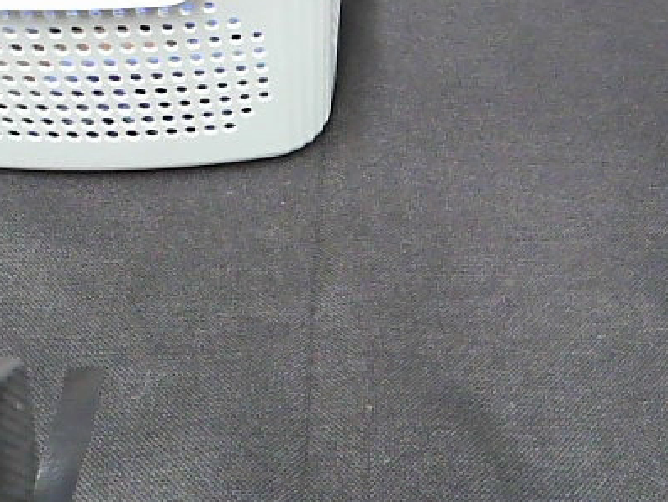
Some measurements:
Please tell me the depth of the pale grey perforated plastic basket at 140,86 as seen from the camera. In m, please. Digits only.
Answer:
0.414
Estimate the camera's range to the surface at 362,265. In m, please. Digits only.
Answer:
0.424
Which one is less deep in the scene, the surface at 478,376 or the surface at 650,80?
Answer:
surface at 478,376
I'd like the distance from the camera to the surface at 473,361. In m, please. Digits only.
Answer:
0.387
What's the distance to the surface at 61,268 from the camera position, in m? Digits only.
Answer:
0.439
What's the range from the camera to the surface at 265,319, in m? Digits only.
Answer:
0.412
Taking 1 metre as the threshold, is the surface at 384,208 beyond it from the camera? True or false?
Answer:
false
How much is the distance from the pale grey perforated plastic basket at 140,86 to the surface at 478,376, in m? Digits only.
Answer:
0.216
